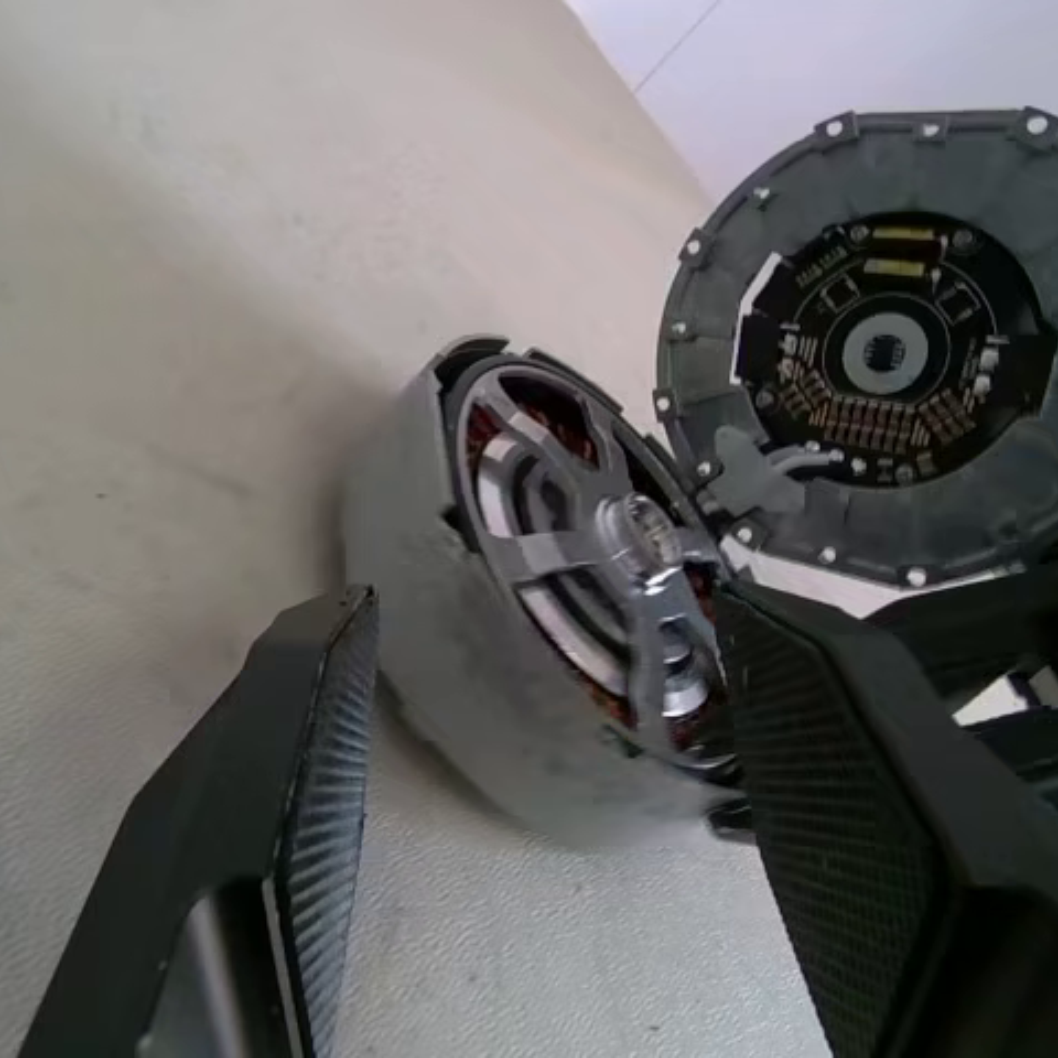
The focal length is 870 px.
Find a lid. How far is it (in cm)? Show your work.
Position in the image: (904, 395)
Opposite edges: (905, 113), (905, 583)
Size in pixels = 583 - 113 = 470 px
Physical size ≈ 8.1 cm
Depth = focal length * physical size / size in pixels = 870 * 8.1 / 470 = 15.0 cm
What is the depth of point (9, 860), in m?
0.085
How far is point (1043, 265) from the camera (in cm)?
13.8
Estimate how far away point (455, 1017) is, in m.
0.110
